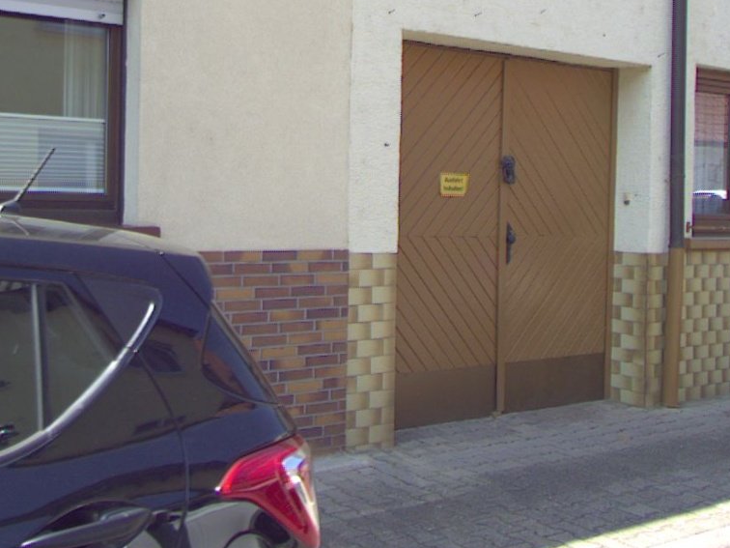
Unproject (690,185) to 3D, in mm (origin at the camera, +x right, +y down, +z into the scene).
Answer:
(2742, -759, 8790)

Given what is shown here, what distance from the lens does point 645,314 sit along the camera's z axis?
7734mm

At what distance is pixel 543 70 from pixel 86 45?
11.6ft

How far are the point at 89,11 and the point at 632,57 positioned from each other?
434cm

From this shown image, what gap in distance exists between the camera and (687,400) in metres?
7.82

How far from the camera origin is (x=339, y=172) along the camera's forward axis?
566 centimetres

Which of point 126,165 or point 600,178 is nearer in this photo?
point 126,165

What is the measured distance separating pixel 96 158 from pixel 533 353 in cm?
381

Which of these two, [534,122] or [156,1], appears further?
[534,122]

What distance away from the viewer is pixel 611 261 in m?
7.77

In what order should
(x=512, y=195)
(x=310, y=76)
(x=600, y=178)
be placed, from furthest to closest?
(x=600, y=178) > (x=512, y=195) > (x=310, y=76)

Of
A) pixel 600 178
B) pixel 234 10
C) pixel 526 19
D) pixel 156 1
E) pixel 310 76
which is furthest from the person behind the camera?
pixel 600 178

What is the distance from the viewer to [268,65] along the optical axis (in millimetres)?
5271

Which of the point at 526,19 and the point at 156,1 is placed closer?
the point at 156,1

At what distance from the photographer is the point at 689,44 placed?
7.88 m

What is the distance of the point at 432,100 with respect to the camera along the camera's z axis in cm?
652

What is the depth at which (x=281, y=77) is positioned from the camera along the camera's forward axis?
533 cm

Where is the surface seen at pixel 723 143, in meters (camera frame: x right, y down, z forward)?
(2.92, -1.07, 8.54)

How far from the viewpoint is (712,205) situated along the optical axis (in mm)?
8634

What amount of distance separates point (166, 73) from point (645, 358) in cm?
450

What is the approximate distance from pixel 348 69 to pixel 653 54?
2.99 metres

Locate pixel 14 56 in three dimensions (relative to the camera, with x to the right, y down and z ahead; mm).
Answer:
(-3175, -1892, 8163)

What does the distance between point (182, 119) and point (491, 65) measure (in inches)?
107
